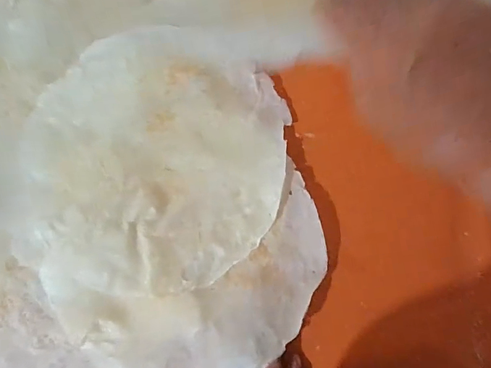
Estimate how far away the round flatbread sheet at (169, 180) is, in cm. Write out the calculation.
Endpoints: (22, 163), (284, 163)
Actual span ≈ 34.4 cm
Span in pixels = 284 − 22 = 262 px
Focal length ≈ 390 px
Distance = focal length × actual span ÷ span in pixels = 390 × 34.4 ÷ 262 = 51.2 cm
